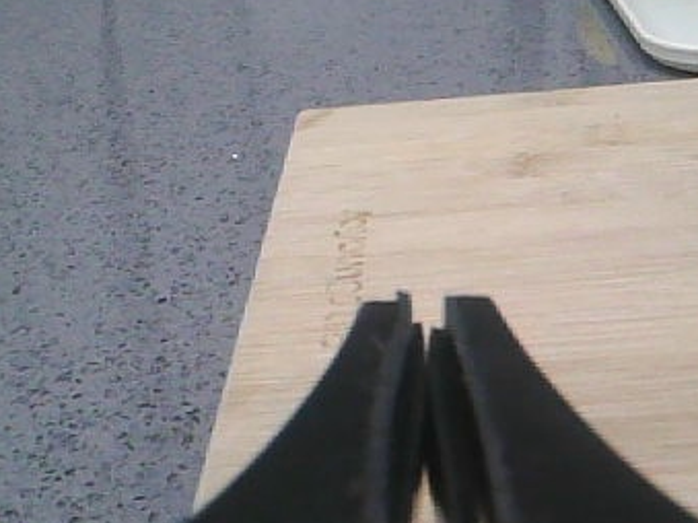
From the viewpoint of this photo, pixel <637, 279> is 26.2 centimeters away.
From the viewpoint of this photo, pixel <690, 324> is 24.3 centimeters away.
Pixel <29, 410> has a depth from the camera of 27.1 centimeters.
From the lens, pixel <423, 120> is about 36.5 centimeters away.
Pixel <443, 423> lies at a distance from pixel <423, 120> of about 26.6 centimeters.
